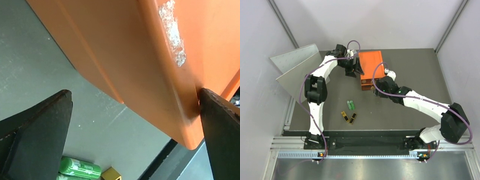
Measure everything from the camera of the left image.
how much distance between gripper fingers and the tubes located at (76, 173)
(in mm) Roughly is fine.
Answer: Around 195 mm, I'd say.
